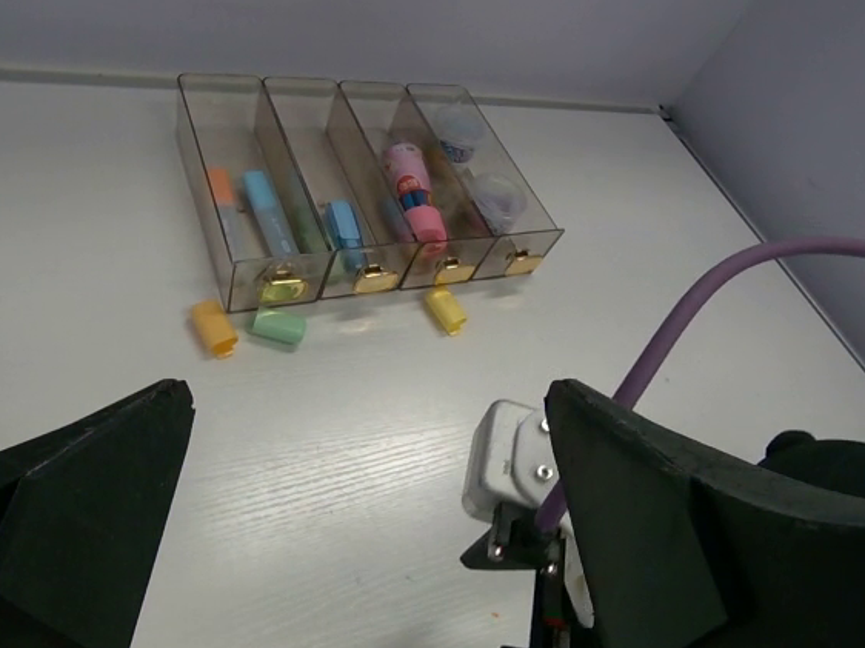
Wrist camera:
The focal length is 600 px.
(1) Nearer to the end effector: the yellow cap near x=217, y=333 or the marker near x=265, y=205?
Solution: yellow cap
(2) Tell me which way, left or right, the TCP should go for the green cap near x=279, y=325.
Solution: left
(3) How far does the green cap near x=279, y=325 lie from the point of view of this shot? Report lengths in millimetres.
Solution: 466
